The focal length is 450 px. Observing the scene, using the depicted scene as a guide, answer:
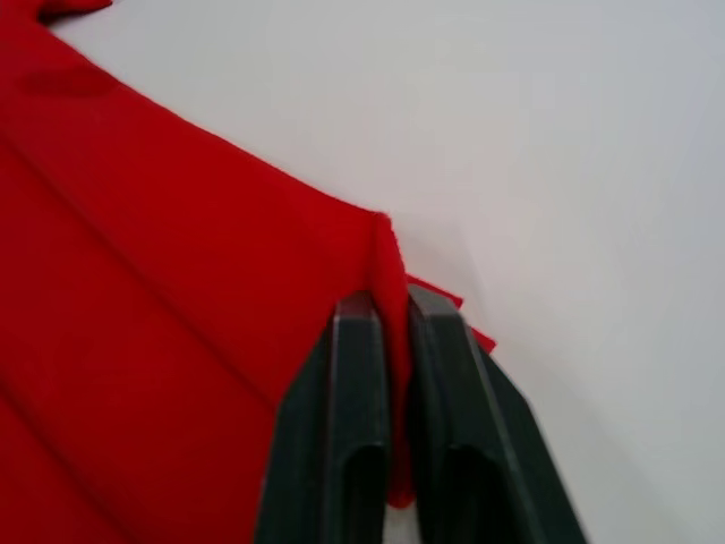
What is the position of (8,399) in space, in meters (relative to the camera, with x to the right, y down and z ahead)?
(-0.083, 0.031, 0.103)

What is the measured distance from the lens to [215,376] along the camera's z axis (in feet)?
0.325

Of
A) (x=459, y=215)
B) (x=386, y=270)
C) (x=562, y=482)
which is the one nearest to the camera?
(x=562, y=482)

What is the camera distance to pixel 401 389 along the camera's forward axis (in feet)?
0.234

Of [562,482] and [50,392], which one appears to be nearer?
[562,482]

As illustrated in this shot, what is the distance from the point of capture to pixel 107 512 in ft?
0.291

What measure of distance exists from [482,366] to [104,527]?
0.082 meters

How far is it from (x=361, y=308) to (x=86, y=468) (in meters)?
0.070

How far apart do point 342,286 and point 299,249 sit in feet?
0.053

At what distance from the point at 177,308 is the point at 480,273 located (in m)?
0.077

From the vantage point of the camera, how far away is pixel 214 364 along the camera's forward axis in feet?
0.331

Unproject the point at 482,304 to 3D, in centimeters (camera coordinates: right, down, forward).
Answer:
(2.9, 0.9, 11.0)

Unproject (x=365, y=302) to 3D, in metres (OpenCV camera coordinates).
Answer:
(0.000, 0.006, 0.078)

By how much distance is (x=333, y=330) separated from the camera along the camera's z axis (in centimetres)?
6.9

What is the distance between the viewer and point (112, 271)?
4.72 inches

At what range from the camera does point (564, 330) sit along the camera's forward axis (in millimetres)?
104

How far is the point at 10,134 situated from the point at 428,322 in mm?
171

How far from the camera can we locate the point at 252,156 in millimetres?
132

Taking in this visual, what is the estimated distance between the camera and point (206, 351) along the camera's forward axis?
0.103 metres

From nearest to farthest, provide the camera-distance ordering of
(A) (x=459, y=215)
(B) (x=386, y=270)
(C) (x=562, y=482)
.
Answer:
1. (C) (x=562, y=482)
2. (B) (x=386, y=270)
3. (A) (x=459, y=215)

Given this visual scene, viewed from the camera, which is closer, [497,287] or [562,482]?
[562,482]

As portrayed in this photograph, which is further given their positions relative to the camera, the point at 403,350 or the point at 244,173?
the point at 244,173
